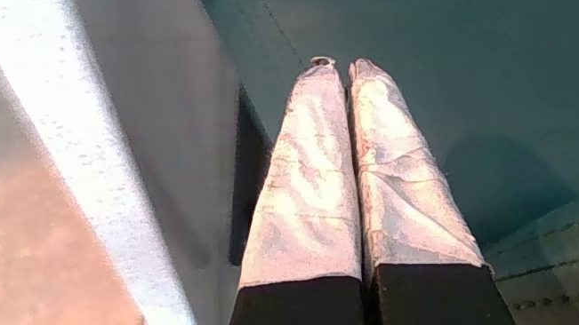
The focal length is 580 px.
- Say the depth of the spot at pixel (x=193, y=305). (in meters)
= 0.514
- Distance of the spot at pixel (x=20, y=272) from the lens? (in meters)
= 0.810
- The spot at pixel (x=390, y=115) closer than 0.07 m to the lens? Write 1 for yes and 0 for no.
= 0
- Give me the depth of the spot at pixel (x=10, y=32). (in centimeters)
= 22.4
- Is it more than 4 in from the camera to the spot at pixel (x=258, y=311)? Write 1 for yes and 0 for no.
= 0
